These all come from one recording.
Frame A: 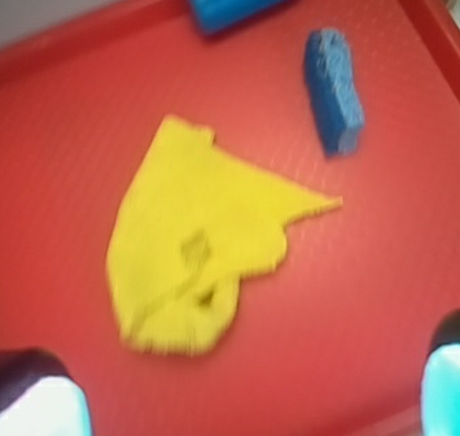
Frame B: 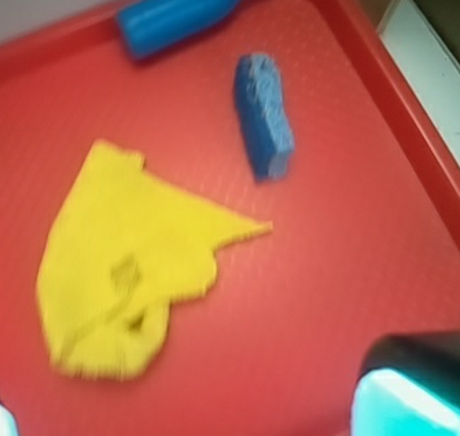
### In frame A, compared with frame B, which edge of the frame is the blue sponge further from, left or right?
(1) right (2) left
2

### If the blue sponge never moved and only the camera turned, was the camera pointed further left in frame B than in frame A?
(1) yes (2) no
2

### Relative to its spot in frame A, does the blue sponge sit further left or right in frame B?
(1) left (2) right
1

